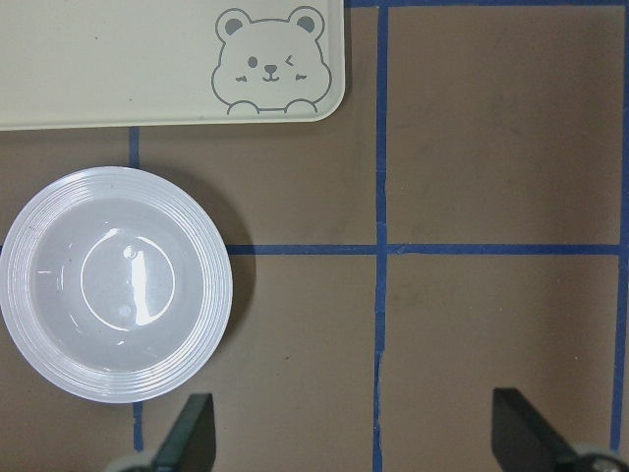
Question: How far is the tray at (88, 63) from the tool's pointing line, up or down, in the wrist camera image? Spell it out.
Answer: up: eight inches

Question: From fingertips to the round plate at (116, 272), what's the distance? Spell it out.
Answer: fourteen inches

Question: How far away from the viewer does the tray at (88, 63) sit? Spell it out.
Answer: seventeen inches

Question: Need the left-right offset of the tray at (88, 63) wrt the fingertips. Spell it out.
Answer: left: nine inches

